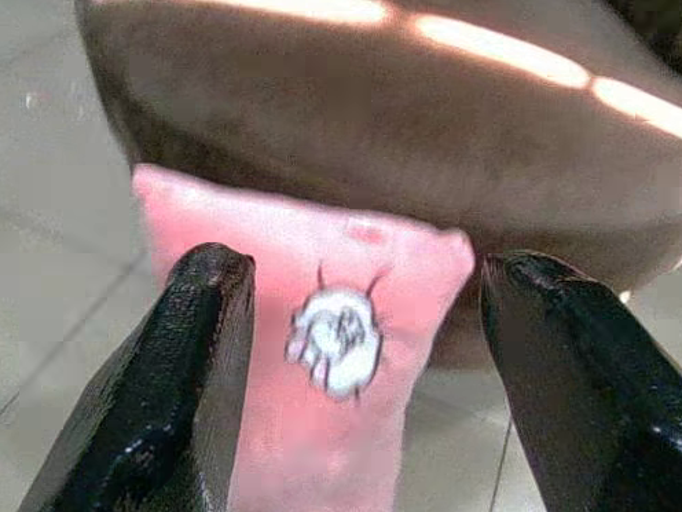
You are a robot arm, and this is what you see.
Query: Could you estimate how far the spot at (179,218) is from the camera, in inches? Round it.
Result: 17 inches.
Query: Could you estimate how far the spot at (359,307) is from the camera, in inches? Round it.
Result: 16 inches.
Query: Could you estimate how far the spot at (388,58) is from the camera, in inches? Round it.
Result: 19 inches.
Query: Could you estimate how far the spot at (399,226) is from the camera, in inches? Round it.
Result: 17 inches.
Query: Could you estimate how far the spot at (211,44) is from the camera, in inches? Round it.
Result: 19 inches.
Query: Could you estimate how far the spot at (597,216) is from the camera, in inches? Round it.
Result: 18 inches.
